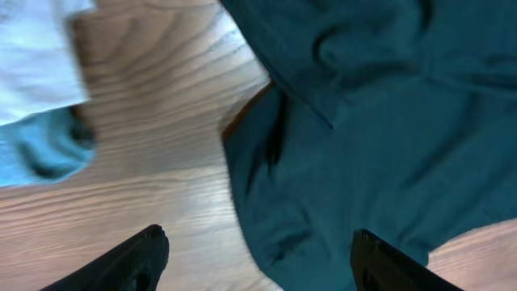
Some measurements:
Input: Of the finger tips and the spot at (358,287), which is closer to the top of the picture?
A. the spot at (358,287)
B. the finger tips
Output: B
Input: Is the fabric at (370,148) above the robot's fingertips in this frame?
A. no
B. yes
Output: B
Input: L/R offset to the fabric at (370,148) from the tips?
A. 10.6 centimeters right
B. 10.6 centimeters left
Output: A
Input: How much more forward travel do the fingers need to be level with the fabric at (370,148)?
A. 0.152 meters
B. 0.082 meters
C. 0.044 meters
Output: A
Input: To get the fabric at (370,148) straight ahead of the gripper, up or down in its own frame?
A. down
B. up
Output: A
